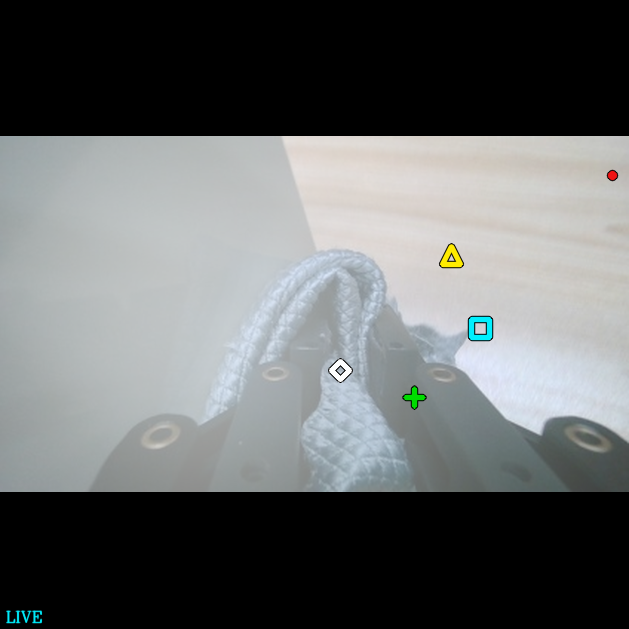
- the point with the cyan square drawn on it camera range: 12.4 centimeters
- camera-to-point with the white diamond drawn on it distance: 8.4 centimeters
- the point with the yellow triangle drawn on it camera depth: 14.1 centimeters
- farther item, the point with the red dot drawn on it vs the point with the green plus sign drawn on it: the point with the red dot drawn on it
